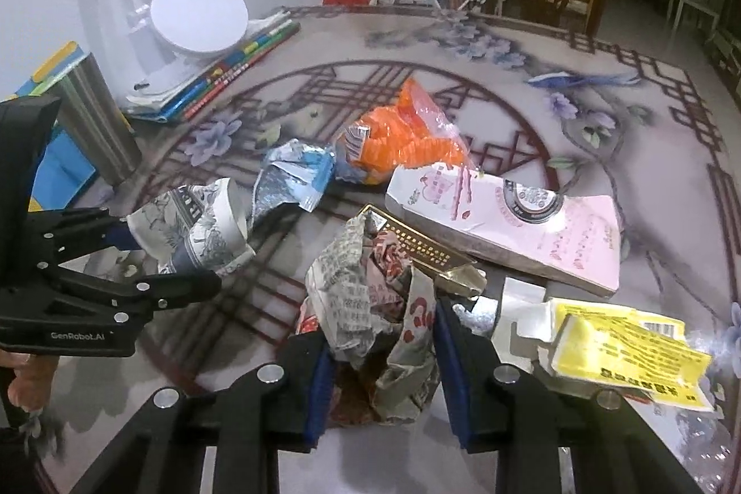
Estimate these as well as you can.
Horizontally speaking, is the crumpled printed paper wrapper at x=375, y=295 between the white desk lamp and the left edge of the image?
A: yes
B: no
B
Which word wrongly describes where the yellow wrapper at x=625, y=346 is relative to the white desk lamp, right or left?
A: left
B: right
A
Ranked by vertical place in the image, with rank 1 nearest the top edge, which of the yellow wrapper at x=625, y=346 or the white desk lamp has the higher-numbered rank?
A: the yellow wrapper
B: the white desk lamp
A
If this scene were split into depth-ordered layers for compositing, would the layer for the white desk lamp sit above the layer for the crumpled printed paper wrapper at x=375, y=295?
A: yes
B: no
B
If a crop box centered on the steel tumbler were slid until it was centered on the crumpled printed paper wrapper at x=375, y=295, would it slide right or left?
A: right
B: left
A
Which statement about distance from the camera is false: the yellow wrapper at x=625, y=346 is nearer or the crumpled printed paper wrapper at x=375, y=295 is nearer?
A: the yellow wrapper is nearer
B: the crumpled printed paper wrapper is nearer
A
